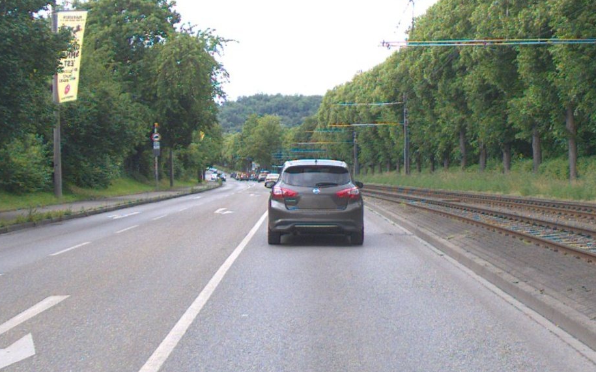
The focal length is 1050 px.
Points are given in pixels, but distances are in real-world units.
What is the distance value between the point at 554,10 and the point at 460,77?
2744 cm

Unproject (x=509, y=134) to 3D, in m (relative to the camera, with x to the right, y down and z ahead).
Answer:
(13.54, -3.10, 66.75)

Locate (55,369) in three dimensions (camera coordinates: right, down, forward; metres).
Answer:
(-1.75, 1.26, 7.72)

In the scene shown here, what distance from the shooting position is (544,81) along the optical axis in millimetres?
52947

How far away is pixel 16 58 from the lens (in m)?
27.0

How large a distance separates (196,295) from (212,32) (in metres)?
67.7

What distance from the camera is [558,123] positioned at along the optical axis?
52.8 meters

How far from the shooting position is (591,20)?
43747mm

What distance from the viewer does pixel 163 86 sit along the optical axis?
7637cm

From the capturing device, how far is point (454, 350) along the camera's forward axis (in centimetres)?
849

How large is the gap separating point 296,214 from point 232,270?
13.5 ft

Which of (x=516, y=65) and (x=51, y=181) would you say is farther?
(x=516, y=65)

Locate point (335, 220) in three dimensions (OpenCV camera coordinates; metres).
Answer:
(0.65, 0.58, 18.37)

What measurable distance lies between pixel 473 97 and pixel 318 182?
171 ft

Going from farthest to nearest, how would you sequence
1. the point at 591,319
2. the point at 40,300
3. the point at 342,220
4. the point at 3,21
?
the point at 3,21 → the point at 342,220 → the point at 40,300 → the point at 591,319

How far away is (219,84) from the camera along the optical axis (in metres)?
78.6

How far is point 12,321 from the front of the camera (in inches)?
391

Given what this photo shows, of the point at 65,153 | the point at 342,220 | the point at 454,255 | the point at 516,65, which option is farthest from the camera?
the point at 516,65

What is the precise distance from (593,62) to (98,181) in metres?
27.4

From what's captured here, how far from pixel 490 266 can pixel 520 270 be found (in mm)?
1006

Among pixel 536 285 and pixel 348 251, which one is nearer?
pixel 536 285

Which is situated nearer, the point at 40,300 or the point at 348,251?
the point at 40,300

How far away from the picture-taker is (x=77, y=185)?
55378 mm
